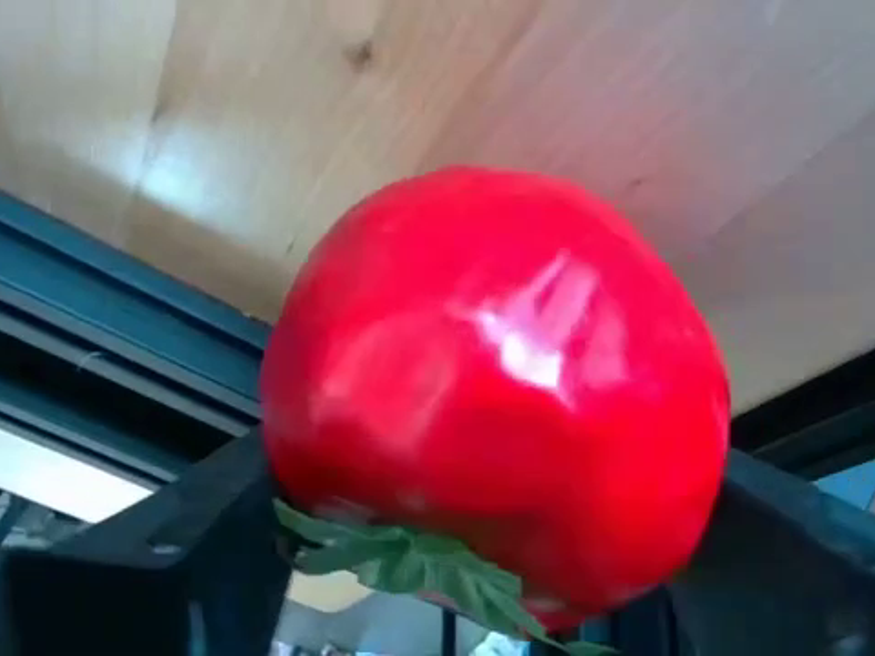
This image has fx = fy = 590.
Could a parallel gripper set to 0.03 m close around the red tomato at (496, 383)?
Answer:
no
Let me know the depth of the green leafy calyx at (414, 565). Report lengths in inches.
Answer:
Looks like 2.8 in.
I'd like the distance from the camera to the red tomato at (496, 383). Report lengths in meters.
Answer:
0.066 m, roughly.
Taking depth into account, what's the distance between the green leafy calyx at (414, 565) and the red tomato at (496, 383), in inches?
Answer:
Looks like 1.0 in.
